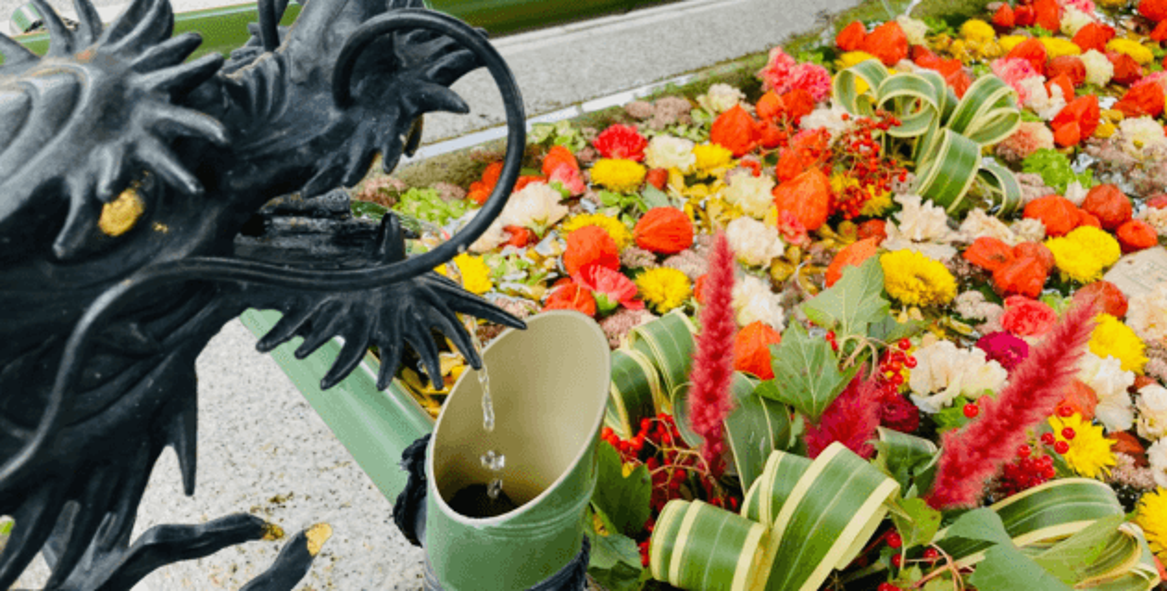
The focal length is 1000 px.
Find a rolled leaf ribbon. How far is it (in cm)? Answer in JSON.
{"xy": [941, 128], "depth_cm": 91.4}
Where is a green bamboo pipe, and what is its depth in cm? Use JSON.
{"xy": [354, 406], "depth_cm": 56.4}
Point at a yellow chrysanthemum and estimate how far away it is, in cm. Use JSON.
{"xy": [917, 278], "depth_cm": 77.2}
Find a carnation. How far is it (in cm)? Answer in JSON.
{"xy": [953, 375], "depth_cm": 68.4}
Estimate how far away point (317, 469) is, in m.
0.621
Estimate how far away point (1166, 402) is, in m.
0.693
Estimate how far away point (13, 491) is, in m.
0.361
